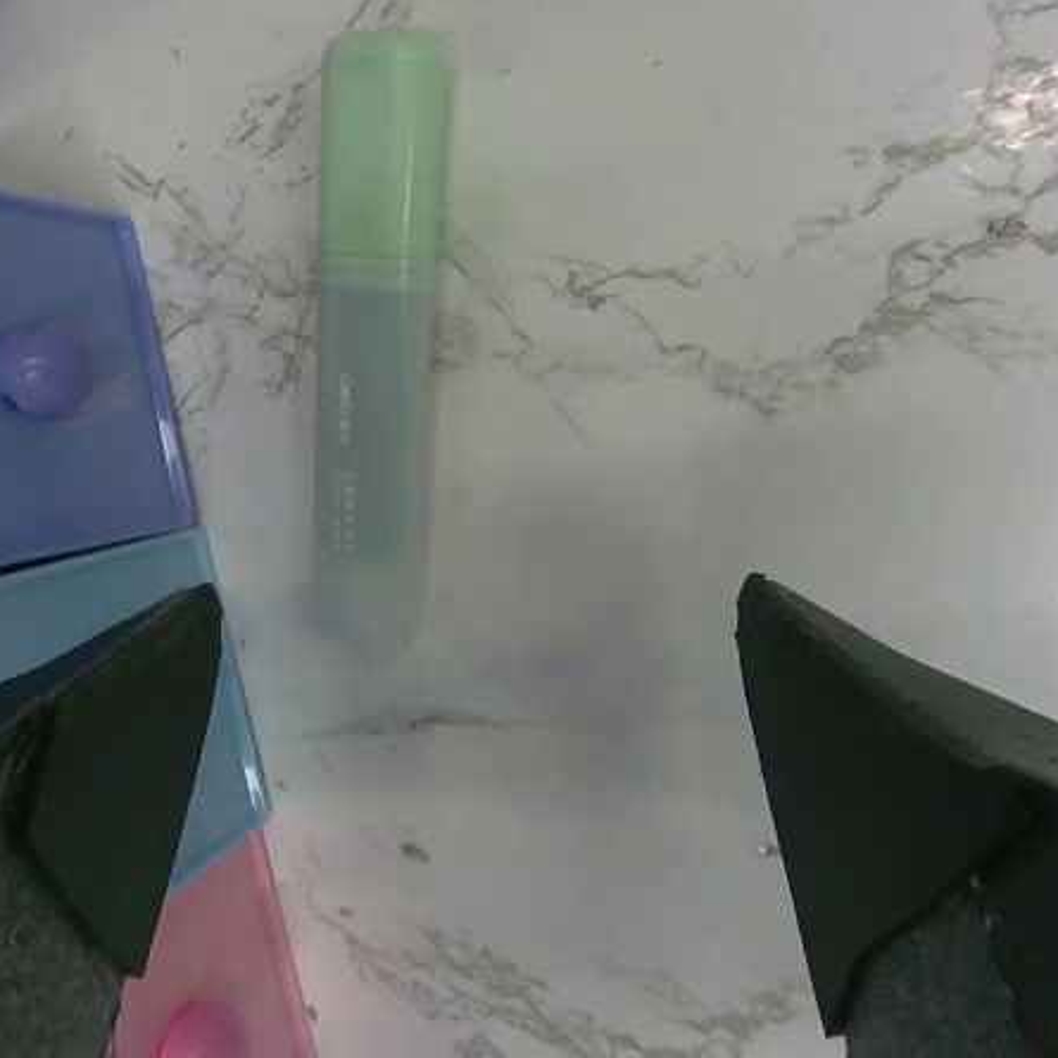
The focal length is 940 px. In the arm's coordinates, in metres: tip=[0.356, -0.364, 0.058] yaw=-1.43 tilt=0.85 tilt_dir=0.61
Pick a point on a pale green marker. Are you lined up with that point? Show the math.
Pale green marker: at (374, 369)
Going straight down, the gripper lands at: (570, 558)
Offset right in the picture ≈ -0.033 m
Offset up in the picture ≈ 0.037 m
Picture right, in the arm's axes = (cos(yaw), sin(yaw)) = (cos(-1.43), sin(-1.43)) = (0.140, -0.990)
Picture up, in the arm's axes = (-sin(yaw), cos(yaw)) = (0.990, 0.140)
Move = offset right × picture right + offset up × picture up = -0.033 × (0.140, -0.990) + 0.037 × (0.990, 0.140) = (0.032, 0.038) m
New position = tip + move = (0.356, -0.364) + (0.032, 0.038) = (0.388, -0.326) m
Length of the move = √(0.032² + 0.038²) = 0.050 m
Lined up (within 0.02 m)? 0.050 ≥ 0.02, so no
